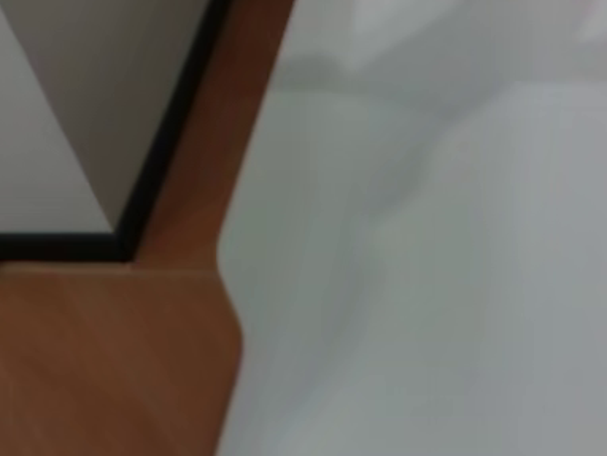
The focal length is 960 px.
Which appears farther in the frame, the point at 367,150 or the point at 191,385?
the point at 191,385

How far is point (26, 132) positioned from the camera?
1.263 m

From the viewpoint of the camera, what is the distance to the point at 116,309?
4.444ft

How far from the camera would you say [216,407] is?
1.208m

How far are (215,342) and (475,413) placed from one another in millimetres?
987

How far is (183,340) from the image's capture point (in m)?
1.291

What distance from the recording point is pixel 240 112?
159.3cm

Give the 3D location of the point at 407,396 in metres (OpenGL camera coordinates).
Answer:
(0.035, -0.056, -0.320)

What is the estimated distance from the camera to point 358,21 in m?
0.471

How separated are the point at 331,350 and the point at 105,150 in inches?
42.47

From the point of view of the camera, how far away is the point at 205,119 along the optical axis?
1.597m

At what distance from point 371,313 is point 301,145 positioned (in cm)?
10.0

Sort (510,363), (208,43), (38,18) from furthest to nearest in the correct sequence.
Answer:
(208,43), (38,18), (510,363)

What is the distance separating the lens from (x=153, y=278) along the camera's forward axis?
1.381m

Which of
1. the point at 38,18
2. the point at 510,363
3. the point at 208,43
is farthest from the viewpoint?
the point at 208,43

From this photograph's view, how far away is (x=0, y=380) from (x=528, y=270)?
3.631ft

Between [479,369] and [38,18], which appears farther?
[38,18]

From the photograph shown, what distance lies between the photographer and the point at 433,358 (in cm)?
32.9

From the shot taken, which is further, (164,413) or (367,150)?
(164,413)

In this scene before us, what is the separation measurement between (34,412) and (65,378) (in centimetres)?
6.0

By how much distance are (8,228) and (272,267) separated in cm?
114.7

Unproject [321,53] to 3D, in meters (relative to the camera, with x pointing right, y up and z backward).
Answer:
(0.009, 0.083, -0.459)

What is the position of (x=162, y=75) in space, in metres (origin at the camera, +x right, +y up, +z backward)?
(-0.223, 0.242, -1.532)
